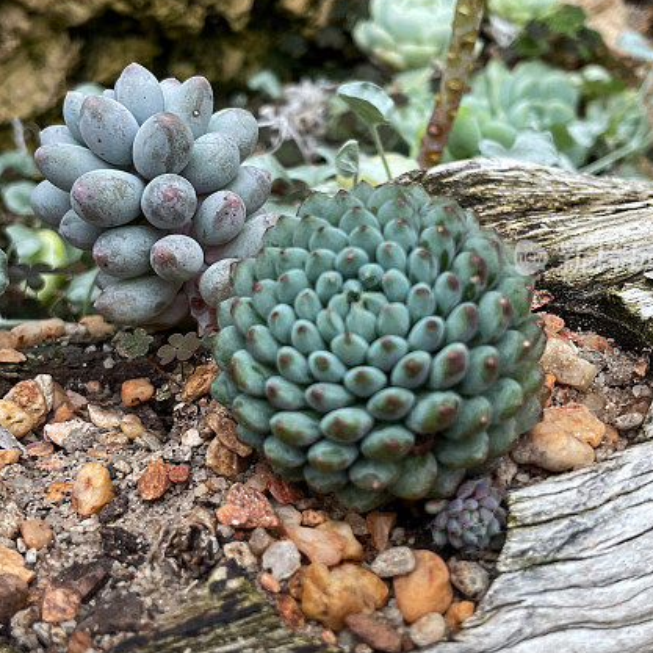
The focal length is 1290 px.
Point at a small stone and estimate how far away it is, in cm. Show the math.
Location: (340, 592)
Endpoints: (301, 595), (387, 589)
Apparent span = √((387 - 301)² + (595 - 589)²) = 86 px
Actual span ≈ 2.0 cm
Distance from the camera = focal length · actual span / apparent span = 1290 · 2.0 / 86 = 30.0 cm
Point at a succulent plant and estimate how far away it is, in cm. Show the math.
Location: (379, 346)
Endpoints: (220, 334), (536, 362)
Apparent span = √((536 - 220)² + (362 - 334)²) = 317 px
Actual span ≈ 7.6 cm
Distance from the camera = focal length · actual span / apparent span = 1290 · 7.6 / 317 = 30.9 cm
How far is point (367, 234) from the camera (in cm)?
31.6
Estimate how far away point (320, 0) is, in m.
0.579
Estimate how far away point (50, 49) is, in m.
0.517
